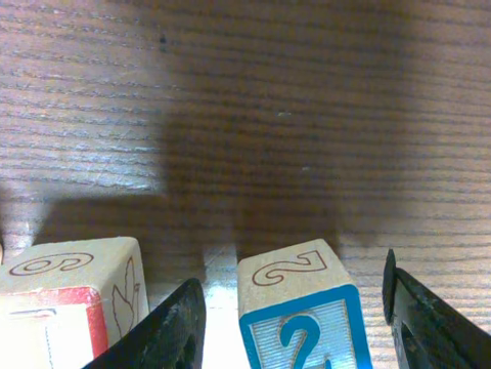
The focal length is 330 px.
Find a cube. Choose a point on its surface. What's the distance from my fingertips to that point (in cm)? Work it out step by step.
Where the fingertips would meet: at (287, 305), depth ≈ 9.5 cm
Cube: at (302, 322), depth ≈ 7.8 cm
Ahead = object depth − fingertip depth = 7.8 − 9.5 = -1.7 cm
Right of the fingertips ≈ 0.3 cm
Down from the fingertips ≈ -0.2 cm
Straight-line distance = √(ahead² + right² + down²) = √((-1.7)² + 0.3² + (-0.2)²) = 1.7 cm
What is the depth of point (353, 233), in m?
0.110
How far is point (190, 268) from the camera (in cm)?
10.3
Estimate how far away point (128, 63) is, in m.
0.089
